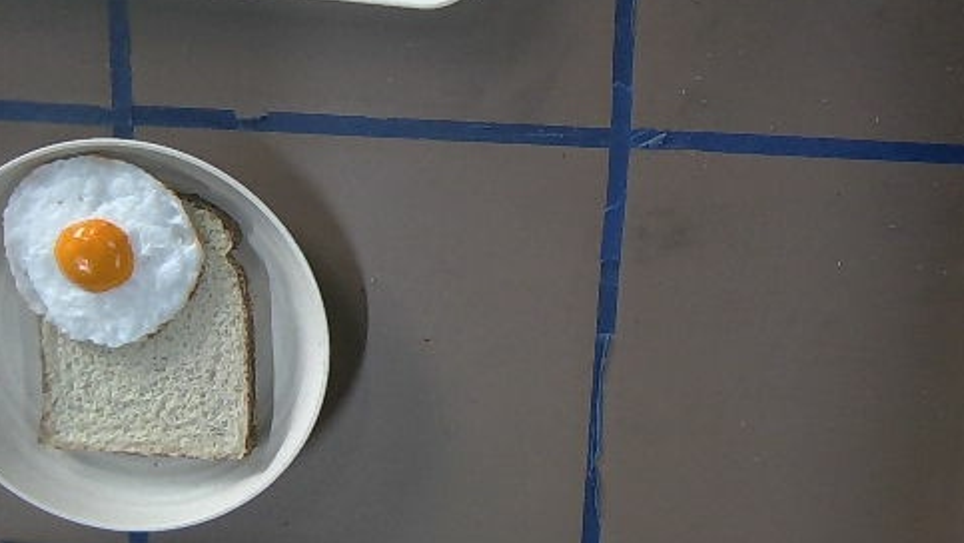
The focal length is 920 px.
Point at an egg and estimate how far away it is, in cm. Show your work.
Pixel: (104, 250)
Endpoints: (16, 186), (179, 308)
Span in pixels = sqrt((179 - 16)**2 + (308 - 186)**2) = 204 px
True span ~ 9.4 cm
Distance = focal length * true span / span in pixels = 920 * 9.4 / 204 = 42.4 cm
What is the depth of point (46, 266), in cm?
43.8
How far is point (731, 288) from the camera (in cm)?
47.9
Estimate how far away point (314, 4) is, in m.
0.44
